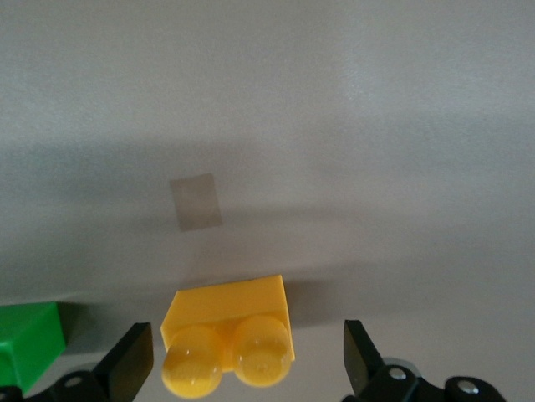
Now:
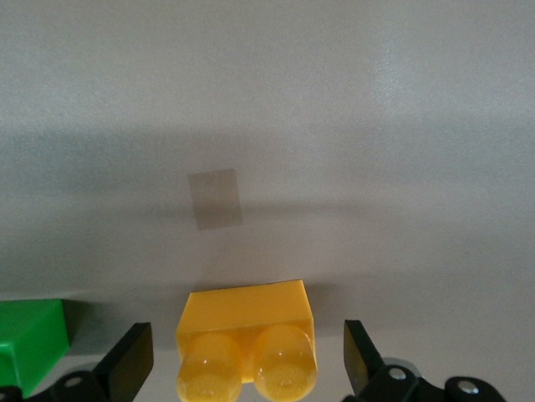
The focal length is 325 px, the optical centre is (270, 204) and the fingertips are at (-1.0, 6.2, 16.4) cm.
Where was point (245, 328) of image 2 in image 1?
[226, 320]
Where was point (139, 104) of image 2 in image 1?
[120, 117]
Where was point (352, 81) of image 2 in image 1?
[316, 88]
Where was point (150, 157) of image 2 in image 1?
[134, 165]
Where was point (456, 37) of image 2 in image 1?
[411, 43]
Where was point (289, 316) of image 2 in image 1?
[267, 307]
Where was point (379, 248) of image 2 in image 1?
[352, 242]
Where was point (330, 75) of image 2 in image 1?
[296, 83]
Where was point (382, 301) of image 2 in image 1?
[358, 291]
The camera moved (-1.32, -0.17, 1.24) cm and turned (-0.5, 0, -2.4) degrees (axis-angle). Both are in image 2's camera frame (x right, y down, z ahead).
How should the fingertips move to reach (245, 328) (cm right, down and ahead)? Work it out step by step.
Match in image 1: (226, 320)
Lens distortion: small
With the camera's turn undone = (226, 320) rotated by (0.5, 0, 2.4) degrees = (221, 315)
Parallax in x = 221 − 245 = -24 px
Pixels from centre = 221 − 270 = -49 px
Depth = (focal length × move right − pixels from centre × move ahead) / parallax = (325 × (-1.32) − (-49) × 1.24) / (-24) = (-429 − (-60.76)) / (-24) = -368.24 / (-24) = 15.3 cm
Right of the camera = (x − centre x) × depth / focal length = (245 − 270) × 15.3 / 325 = -1.2 cm
Down from the camera = (y − centre y) × depth / focal length = (328 − 204) × 15.3 / 325 = 5.8 cm
Offset = (right, down, depth) − fingertips = (-1.2, 5.8, 15.3) − (-1.0, 6.2, 16.4) = (-0.2, -0.4, -1.1) cm
Would closing now pinch that exact spot? yes
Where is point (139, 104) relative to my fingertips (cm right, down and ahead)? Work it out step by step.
Match in image 1: (120, 117)
Lens distortion: small
With the camera's turn undone = (120, 117) rotated by (0.5, 0, 2.4) degrees = (123, 108)
Parallax in x = 123 − 139 = -16 px
Pixels from centre = 123 − 270 = -147 px
Depth = (focal length × move right − pixels from centre × move ahead) / parallax = (325 × (-1.32) − (-147) × 1.24) / (-16) = (-429 − (-182.28)) / (-16) = -246.72 / (-16) = 15.4 cm
Right of the camera = (x − centre x) × depth / focal length = (139 − 270) × 15.4 / 325 = -6.2 cm
Down from the camera = (y − centre y) × depth / focal length = (104 − 204) × 15.4 / 325 = -4.7 cm
Offset = (right, down, depth) − fingertips = (-6.2, -4.7, 15.4) − (-1.0, 6.2, 16.4) = (-5.2, -10.9, -1.0) cm
Would closing now pinch that exact spot? no
